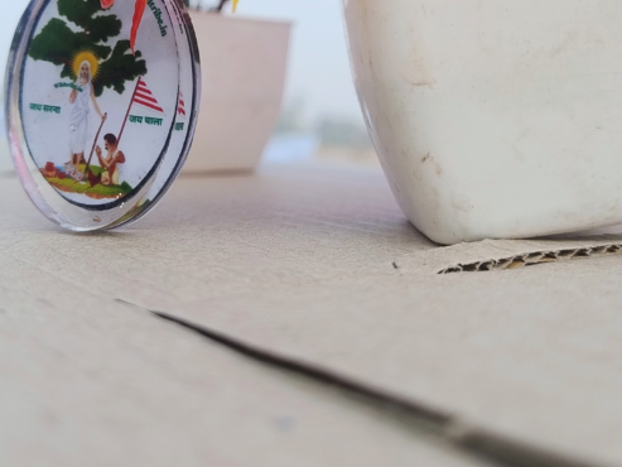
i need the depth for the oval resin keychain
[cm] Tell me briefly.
The estimated depth of the oval resin keychain from the camera is 21.0 centimetres.
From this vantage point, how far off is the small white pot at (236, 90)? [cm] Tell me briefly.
The distance between the lens and the small white pot at (236, 90) is 32.4 centimetres.
